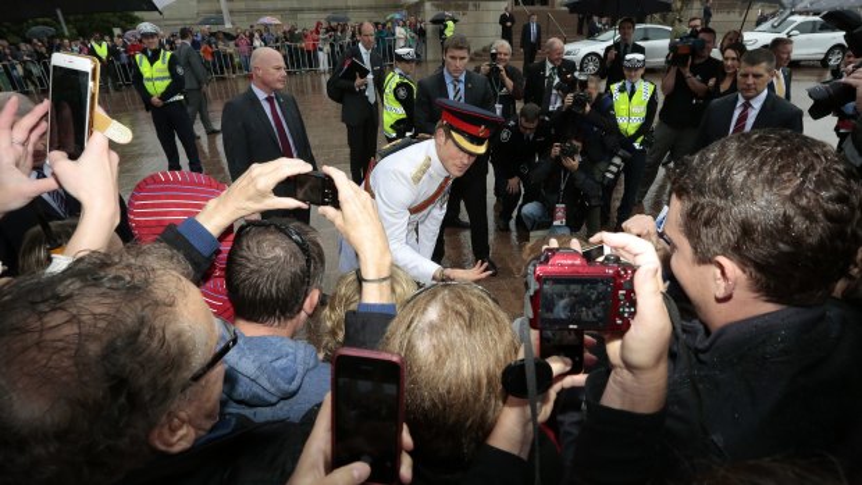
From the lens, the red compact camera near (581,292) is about 24 inches away.
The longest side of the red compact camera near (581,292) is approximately 5 inches.
